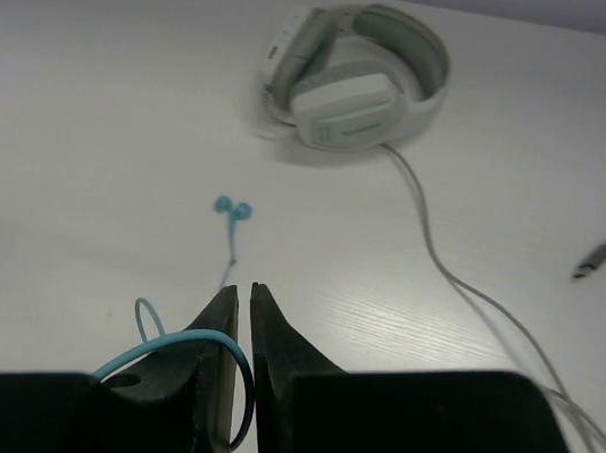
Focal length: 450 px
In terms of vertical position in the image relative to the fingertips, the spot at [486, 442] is further down.
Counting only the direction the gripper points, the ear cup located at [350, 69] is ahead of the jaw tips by 0.312 metres.
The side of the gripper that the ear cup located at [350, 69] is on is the right.
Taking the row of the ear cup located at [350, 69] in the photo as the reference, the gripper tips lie below it.
